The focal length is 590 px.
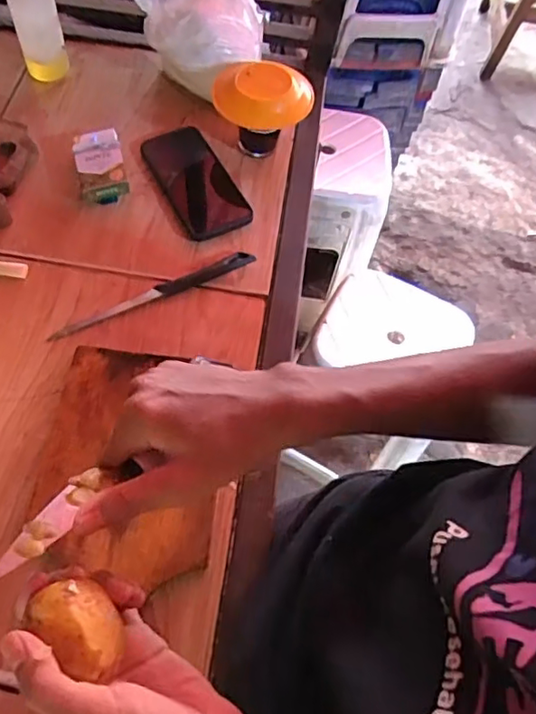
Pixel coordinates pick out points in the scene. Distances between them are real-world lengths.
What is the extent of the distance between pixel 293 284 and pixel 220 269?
8.5 cm

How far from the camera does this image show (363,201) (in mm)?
1222

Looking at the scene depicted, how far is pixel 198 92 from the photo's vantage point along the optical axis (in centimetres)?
77.8

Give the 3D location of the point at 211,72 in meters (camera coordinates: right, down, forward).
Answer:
(-0.075, -0.373, 0.732)

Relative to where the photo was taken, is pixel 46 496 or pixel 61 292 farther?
pixel 61 292

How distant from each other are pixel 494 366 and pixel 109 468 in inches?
9.83

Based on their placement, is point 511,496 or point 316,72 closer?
point 511,496

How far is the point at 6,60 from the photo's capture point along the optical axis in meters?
0.787

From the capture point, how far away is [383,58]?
128.4 cm

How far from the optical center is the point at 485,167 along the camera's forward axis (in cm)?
222.0

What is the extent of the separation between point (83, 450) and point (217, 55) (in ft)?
1.706

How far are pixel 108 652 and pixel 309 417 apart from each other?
16.4 centimetres

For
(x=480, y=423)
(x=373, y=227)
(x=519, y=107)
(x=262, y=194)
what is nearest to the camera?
(x=480, y=423)

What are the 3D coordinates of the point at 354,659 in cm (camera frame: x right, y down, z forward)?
(4.0, 14.6, 31.2)

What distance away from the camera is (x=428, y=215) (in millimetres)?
2048

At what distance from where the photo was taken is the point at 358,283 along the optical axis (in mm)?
1204

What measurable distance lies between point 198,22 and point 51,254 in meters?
0.347

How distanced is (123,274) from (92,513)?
0.385 metres

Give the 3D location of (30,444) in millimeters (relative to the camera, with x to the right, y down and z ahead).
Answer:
(-229, 83, 551)

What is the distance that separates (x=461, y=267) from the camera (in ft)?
6.230

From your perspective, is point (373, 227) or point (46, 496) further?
point (373, 227)

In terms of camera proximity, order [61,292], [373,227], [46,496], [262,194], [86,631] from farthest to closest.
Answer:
[373,227] > [262,194] > [61,292] > [46,496] > [86,631]

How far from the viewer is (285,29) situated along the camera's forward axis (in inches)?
31.52
